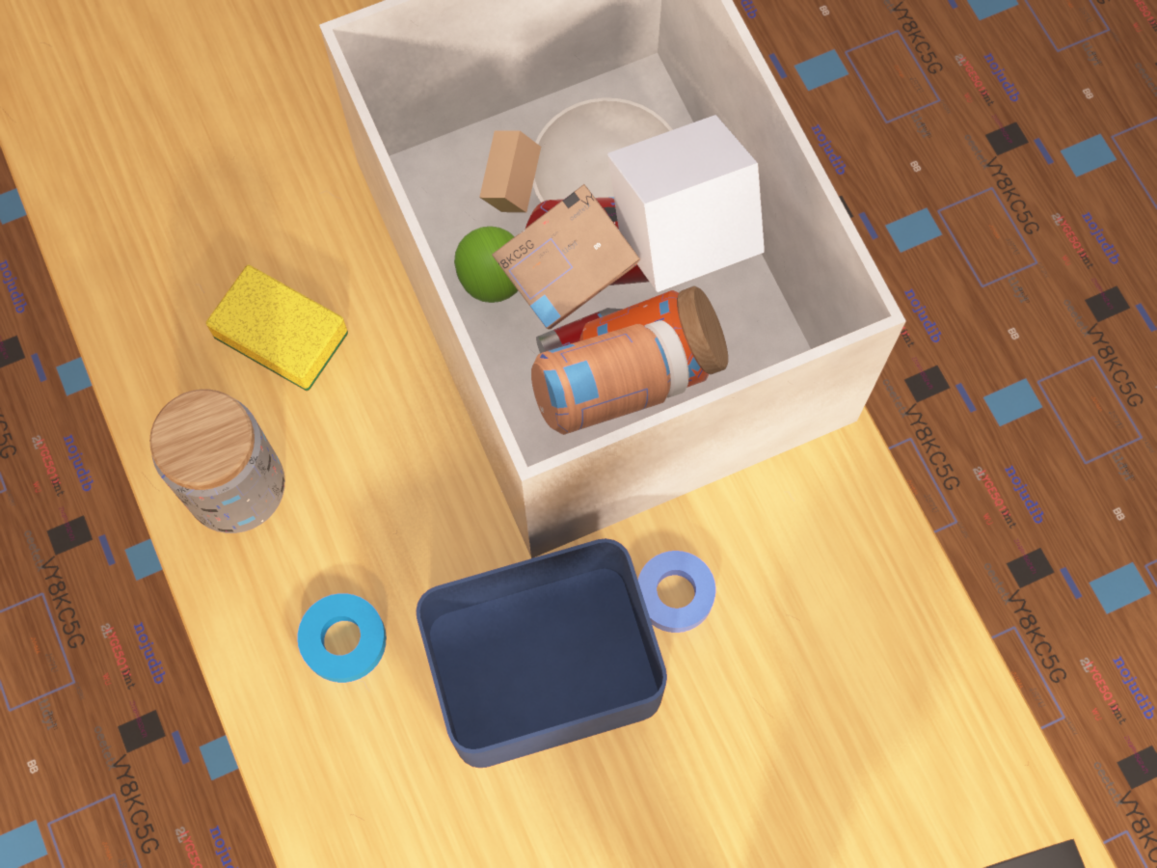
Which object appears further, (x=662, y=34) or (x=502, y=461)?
(x=662, y=34)

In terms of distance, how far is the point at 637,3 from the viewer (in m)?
1.388

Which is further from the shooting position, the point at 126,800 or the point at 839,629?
the point at 126,800

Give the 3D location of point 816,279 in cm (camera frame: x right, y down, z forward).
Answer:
(19.1, -12.4, 129.5)

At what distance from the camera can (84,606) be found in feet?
7.462

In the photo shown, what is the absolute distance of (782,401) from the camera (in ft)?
3.990

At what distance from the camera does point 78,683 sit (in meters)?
2.240

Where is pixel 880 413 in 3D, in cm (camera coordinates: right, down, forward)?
(44.3, -3.0, 236.2)

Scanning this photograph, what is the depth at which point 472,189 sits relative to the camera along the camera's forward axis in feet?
4.710

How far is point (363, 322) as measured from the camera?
1.398 meters

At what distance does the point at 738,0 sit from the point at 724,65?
4.436 feet

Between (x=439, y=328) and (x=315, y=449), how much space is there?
16.1 cm

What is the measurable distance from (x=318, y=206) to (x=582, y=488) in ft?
1.340

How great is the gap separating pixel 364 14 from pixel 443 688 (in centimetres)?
52.9

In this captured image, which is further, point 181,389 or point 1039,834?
point 181,389

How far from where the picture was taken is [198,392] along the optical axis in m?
1.236

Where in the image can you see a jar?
(608, 376)

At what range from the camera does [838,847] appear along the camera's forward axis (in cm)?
125.6
